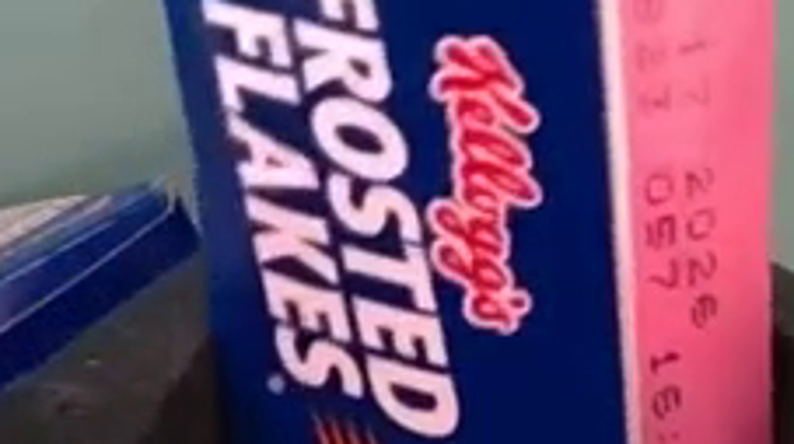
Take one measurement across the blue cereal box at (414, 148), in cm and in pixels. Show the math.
True size ≈ 3.8 cm
Edges: (194, 148), (767, 148)
Size in the image = 767 - 194 = 573 px
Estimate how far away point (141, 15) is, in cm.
20.7
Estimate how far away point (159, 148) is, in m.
0.21
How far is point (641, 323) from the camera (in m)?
0.07
